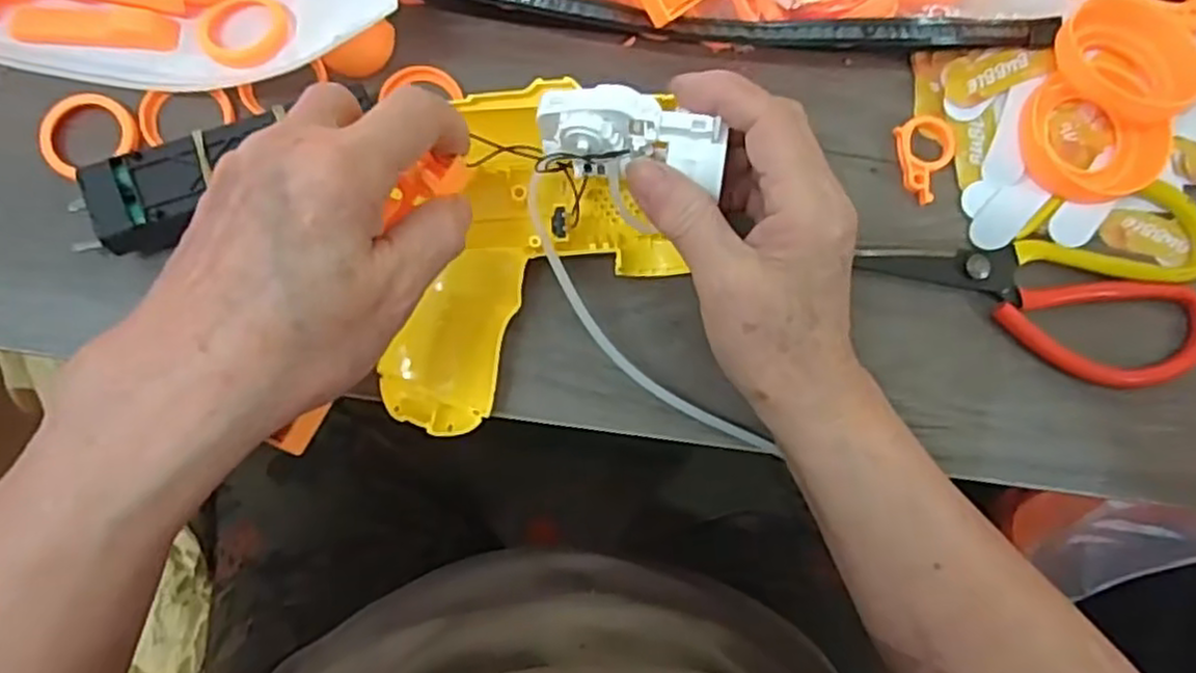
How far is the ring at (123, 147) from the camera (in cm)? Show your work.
Edges: (41, 156), (130, 111)
Physical size: about 4.0 cm
Apparent size = sqrt((130 - 41)^2 + (156 - 111)^2) = 100 px
Focal length: about 770 px
Depth = focal length * physical size / apparent size = 770 * 4.0 / 100 = 30.8 cm
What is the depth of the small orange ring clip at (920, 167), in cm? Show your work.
Edges: (923, 115), (923, 206)
Physical size: about 4.0 cm
Apparent size = 206 - 115 = 91 px
Depth = focal length * physical size / apparent size = 770 * 4.0 / 91 = 33.8 cm
